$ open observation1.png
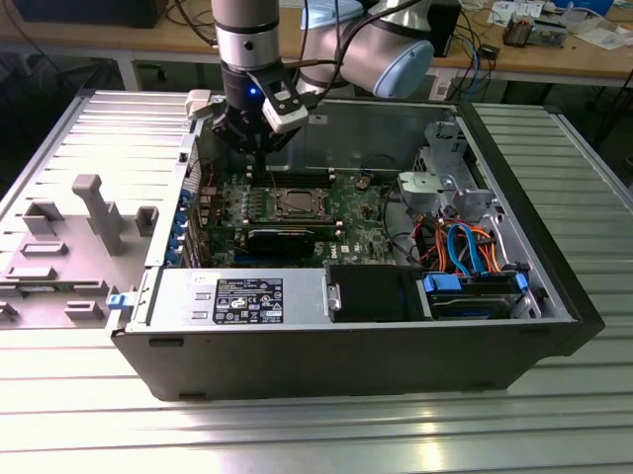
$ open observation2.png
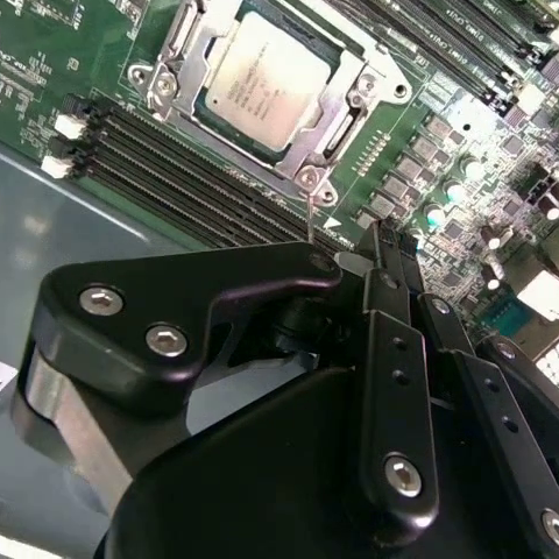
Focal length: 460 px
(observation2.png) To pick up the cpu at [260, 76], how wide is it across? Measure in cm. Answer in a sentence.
The span of the cpu at [260, 76] from edge to edge is 4.0 cm.
